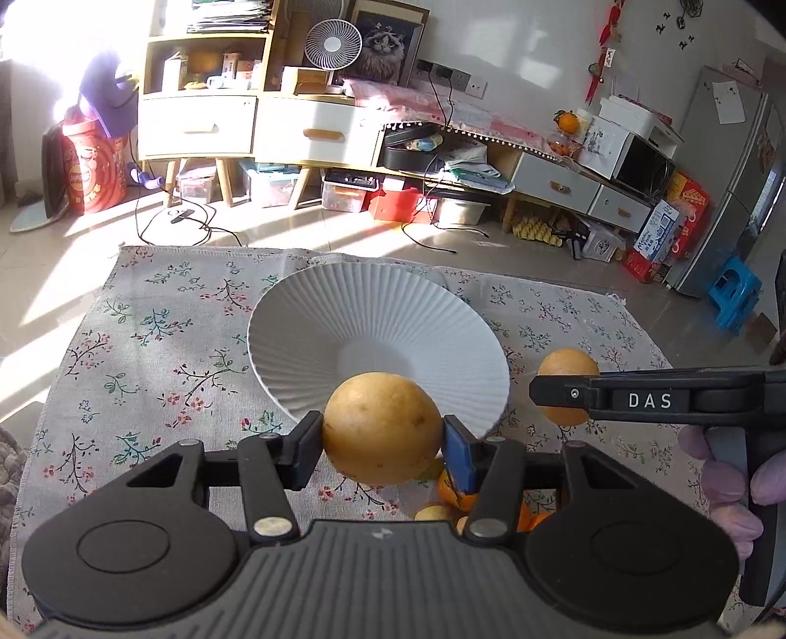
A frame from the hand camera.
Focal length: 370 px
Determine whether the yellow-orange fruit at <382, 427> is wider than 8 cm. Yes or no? No
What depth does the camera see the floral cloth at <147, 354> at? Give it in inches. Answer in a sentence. Measured from the camera, the floral cloth at <147, 354> is 7.9 in away.
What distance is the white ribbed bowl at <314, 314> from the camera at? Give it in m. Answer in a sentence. The white ribbed bowl at <314, 314> sits 0.246 m from the camera.
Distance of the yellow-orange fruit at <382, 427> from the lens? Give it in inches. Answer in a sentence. Looking through the camera, the yellow-orange fruit at <382, 427> is about 4.3 in away.
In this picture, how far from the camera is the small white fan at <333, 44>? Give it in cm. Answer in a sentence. The depth of the small white fan at <333, 44> is 68.1 cm.
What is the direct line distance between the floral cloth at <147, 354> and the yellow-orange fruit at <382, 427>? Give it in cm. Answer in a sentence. The distance of the floral cloth at <147, 354> from the yellow-orange fruit at <382, 427> is about 17.9 cm.
